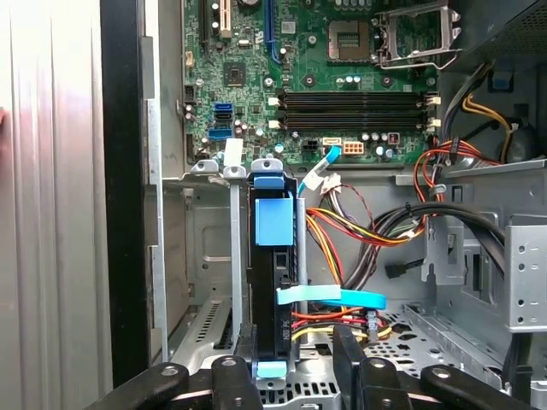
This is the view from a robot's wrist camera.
The segment joining the seated disk located at (275, 282) and point (44, 131) has a length of 302 mm.
The distance from the camera to the seated disk located at (275, 282) is 193 mm.
In camera coordinates, point (465, 243) has a depth of 338 mm.
The nearer to the camera, of point (26, 395) and point (152, 250), is point (152, 250).
Depth-wise, of point (289, 374) and point (313, 113), the nearer is point (289, 374).
The distance between the lens and point (44, 131) is 340 mm.
